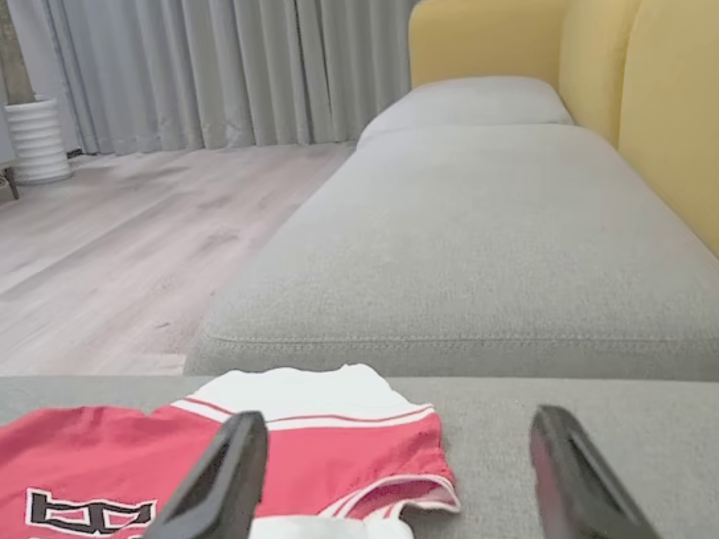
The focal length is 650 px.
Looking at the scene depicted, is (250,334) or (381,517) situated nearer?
(381,517)

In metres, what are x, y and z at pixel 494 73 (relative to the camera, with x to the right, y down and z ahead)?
(0.552, -0.783, 2.778)

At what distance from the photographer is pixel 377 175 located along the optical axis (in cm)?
107.5

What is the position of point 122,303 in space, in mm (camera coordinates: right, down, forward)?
(-593, 88, 1665)

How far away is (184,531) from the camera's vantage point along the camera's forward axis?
0.08 m

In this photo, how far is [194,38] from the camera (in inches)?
146.78

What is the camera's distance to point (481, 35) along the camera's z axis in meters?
2.78

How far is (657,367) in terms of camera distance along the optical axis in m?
0.53

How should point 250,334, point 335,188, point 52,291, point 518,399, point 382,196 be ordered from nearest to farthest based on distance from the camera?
1. point 518,399
2. point 250,334
3. point 382,196
4. point 335,188
5. point 52,291

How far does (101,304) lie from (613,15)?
1.40m

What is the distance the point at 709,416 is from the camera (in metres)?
0.35

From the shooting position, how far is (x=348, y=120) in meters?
3.73

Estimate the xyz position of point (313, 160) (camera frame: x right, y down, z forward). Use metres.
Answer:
(-0.215, -0.508, 3.257)

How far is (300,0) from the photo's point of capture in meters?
3.58

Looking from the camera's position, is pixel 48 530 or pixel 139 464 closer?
pixel 48 530

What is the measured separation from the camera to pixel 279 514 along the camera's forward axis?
0.28 m

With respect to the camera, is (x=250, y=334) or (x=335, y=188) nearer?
(x=250, y=334)

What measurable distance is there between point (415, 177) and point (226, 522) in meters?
0.97

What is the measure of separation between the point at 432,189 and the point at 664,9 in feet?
1.83

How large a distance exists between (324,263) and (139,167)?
9.987 ft

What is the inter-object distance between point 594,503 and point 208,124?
156.07 inches

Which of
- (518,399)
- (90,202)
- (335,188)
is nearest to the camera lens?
(518,399)

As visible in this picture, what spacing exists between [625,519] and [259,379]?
0.36 metres
